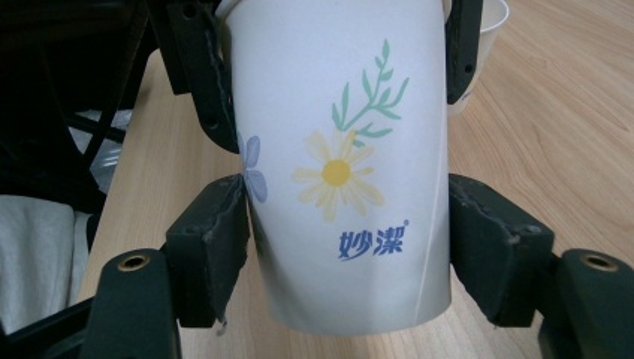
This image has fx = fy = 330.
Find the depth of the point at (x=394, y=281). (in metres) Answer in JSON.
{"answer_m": 0.072}
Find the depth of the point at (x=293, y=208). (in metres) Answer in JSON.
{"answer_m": 0.070}
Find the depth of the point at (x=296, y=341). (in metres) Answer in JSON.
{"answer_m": 0.178}
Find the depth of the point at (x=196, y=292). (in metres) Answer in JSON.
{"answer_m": 0.066}
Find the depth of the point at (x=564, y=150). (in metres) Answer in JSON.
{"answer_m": 0.239}
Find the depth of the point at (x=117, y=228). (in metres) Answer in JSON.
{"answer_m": 0.244}
